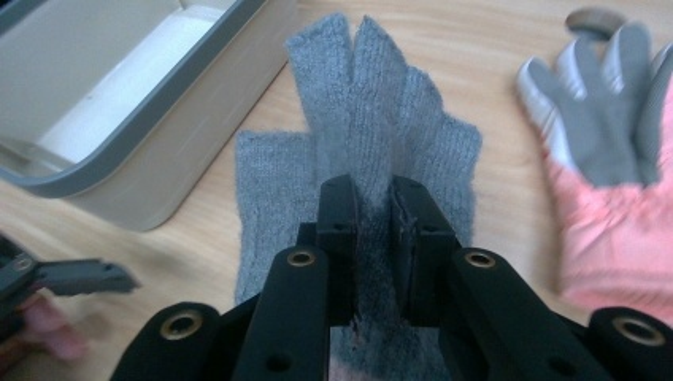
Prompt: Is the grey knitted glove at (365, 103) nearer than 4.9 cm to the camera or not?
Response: No.

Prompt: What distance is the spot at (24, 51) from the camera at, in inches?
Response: 11.4

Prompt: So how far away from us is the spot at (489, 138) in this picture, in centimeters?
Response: 26.3

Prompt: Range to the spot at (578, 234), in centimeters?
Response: 19.0

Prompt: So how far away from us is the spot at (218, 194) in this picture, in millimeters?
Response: 269

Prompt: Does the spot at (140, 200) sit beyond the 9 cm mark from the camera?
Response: Yes.

